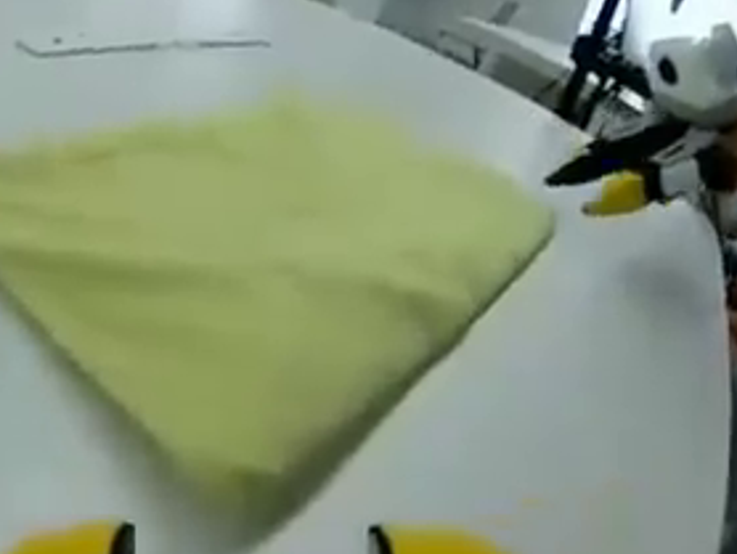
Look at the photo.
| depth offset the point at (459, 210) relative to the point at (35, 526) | 260mm. |
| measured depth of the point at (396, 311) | 257mm. |
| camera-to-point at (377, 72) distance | 664mm. |
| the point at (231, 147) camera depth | 336mm. |
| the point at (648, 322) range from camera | 370mm. |
